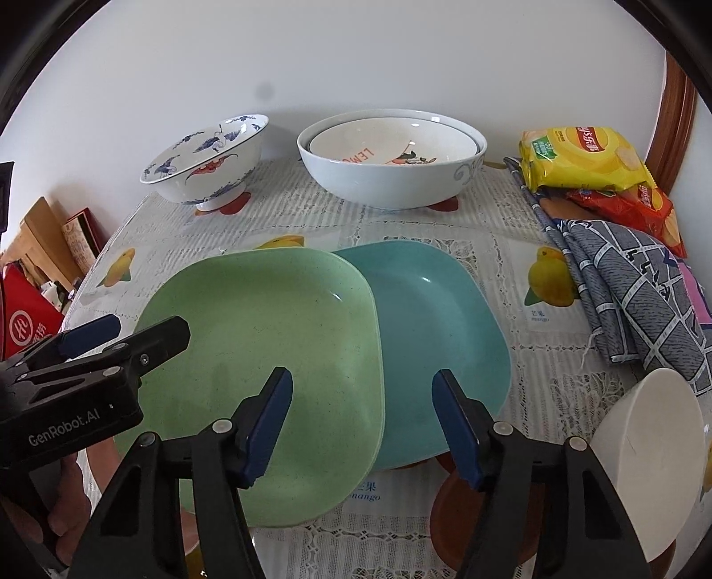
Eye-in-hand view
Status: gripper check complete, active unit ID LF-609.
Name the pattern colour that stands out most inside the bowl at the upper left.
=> Blue
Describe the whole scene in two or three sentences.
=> A table with a lacy, fruit-printed cover holds a light green plate overlapping a teal one, with white bowls behind them and another white bowl at the lower right. Snack packets and a grey patterned cloth lie on the right side. Black gripper parts with dark blue tips reach in from the bottom and left.
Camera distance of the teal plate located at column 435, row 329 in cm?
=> 17.8
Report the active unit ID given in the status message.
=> The active unit ID is LF-609.
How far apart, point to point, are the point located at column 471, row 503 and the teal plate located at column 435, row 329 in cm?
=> 11.2
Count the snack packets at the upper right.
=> Two
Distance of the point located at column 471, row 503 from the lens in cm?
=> 10.4
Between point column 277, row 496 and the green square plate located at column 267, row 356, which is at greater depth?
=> green square plate located at column 267, row 356
